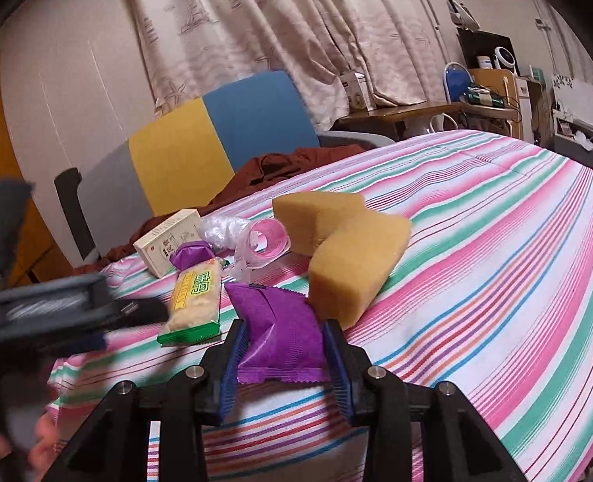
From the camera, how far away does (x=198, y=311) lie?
0.174 meters

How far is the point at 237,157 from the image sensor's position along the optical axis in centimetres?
91.2

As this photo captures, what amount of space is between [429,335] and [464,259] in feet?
0.248

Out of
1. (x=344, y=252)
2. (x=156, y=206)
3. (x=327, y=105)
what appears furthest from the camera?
(x=327, y=105)

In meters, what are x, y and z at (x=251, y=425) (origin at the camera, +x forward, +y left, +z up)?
(0.099, 0.023, -0.096)

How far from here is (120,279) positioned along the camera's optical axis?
0.352 m

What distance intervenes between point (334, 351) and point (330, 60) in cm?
130.2

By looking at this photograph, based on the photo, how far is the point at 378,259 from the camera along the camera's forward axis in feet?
0.390

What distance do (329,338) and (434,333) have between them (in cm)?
6.4

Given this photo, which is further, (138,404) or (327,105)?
(327,105)

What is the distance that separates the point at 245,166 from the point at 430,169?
0.469 metres

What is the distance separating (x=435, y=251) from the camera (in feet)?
0.557

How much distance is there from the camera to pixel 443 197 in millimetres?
235

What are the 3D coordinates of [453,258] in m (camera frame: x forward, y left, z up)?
(0.156, -0.119, -0.011)

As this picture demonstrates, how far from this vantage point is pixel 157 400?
0.189 ft

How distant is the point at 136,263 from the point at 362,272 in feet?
1.372

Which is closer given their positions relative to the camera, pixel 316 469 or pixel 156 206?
pixel 316 469

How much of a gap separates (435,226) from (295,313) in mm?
157

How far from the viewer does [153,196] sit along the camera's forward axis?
2.872 ft

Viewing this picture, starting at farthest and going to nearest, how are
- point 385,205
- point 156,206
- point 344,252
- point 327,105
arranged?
point 327,105 → point 156,206 → point 385,205 → point 344,252

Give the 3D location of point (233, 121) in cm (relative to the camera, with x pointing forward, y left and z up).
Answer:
(88.2, 24.5, 48.8)

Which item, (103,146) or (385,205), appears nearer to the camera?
(385,205)

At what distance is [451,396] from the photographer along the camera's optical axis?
0.187ft
